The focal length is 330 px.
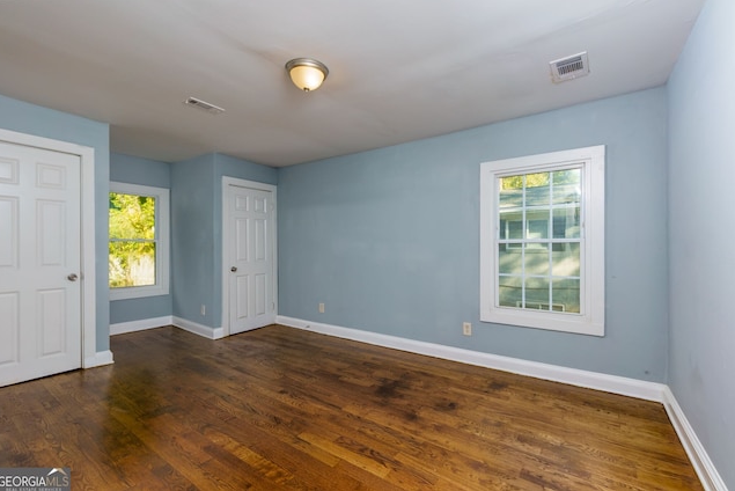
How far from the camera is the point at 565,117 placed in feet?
9.73

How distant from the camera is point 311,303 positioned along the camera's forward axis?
484 centimetres

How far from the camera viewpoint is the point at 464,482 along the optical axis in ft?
5.67

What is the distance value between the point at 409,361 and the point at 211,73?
3.15m

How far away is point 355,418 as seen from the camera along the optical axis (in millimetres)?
2363

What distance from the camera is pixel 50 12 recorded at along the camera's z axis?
176cm

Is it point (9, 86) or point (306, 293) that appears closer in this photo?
point (9, 86)

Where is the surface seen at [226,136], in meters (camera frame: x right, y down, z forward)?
(-1.60, -1.24, 3.75)

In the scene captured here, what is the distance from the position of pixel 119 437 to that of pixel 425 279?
292cm

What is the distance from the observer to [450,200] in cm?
361

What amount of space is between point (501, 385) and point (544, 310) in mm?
795

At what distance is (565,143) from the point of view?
2963 mm

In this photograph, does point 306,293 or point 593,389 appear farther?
point 306,293

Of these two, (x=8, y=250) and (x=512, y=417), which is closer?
(x=512, y=417)

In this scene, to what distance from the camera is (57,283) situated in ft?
10.3

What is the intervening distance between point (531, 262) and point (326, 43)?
8.46 ft

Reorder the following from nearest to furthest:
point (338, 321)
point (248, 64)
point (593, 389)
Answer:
point (248, 64) → point (593, 389) → point (338, 321)

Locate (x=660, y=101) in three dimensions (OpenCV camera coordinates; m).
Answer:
(2.28, -1.12, 2.58)

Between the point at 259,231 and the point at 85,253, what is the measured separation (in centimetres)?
213

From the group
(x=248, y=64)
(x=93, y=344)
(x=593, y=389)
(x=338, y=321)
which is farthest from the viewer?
(x=338, y=321)

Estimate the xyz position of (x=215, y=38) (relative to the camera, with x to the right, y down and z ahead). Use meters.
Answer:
(-0.91, -1.24, 1.98)

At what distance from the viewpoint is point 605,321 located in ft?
9.15

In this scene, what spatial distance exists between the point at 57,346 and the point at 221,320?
1654 mm
